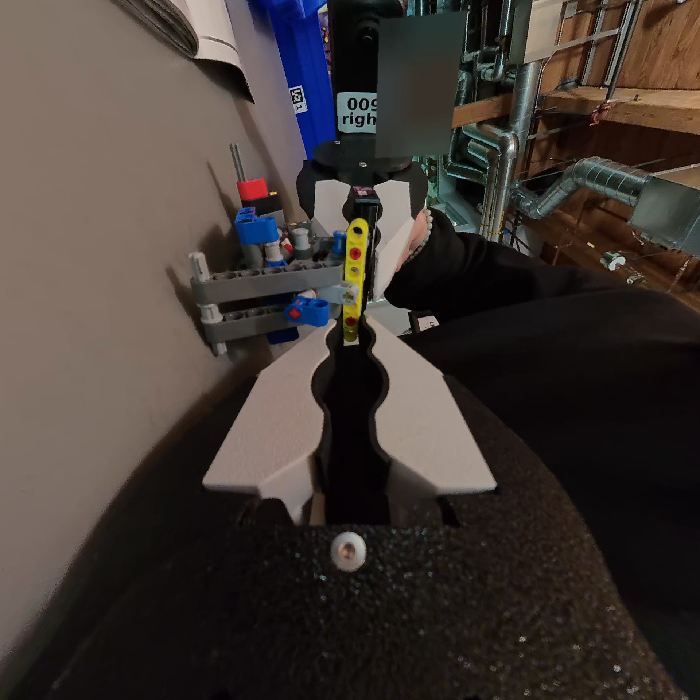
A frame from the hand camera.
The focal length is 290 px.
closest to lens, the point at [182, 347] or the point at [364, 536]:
The point at [364, 536].
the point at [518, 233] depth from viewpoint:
156.8 in.
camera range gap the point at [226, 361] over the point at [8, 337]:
2.9 in.
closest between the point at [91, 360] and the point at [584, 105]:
The point at [91, 360].
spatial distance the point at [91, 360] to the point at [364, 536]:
2.7 in.
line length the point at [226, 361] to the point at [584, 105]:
157.5 in.
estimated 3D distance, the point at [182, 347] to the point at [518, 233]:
189.1 in.
